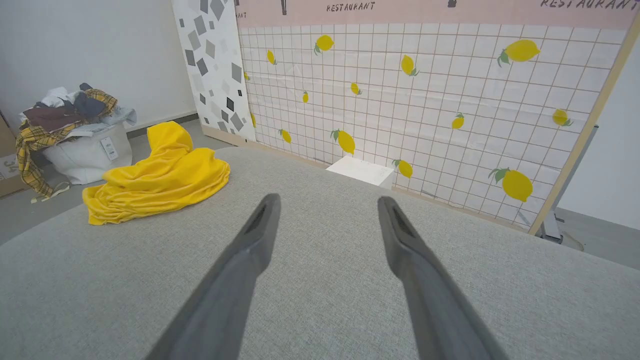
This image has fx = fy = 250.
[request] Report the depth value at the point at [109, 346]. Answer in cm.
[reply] 21.3 cm
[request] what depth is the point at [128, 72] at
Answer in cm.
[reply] 157.0 cm
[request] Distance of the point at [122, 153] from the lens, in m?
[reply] 1.272 m
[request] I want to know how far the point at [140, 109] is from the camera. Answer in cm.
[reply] 169.9 cm
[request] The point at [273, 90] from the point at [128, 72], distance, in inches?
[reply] 45.5 in
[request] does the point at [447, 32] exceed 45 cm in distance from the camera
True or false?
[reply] true
